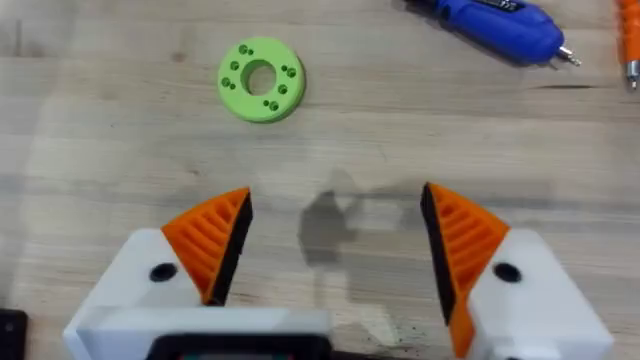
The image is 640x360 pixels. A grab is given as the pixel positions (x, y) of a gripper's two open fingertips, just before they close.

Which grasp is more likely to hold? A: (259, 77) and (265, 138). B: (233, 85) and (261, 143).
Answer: A

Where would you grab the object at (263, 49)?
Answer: [[226, 118], [261, 84]]

